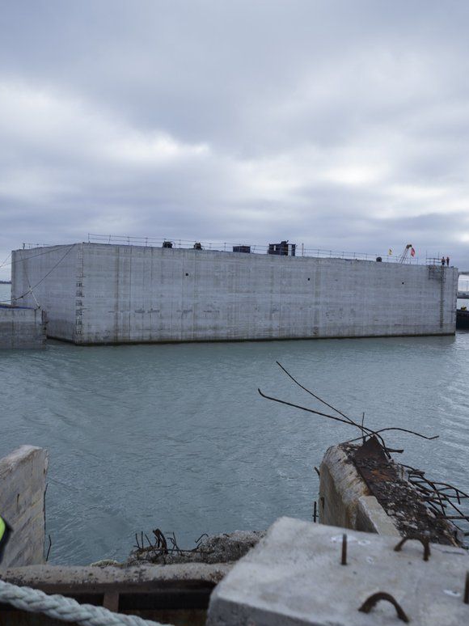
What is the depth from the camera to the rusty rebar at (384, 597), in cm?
151.6
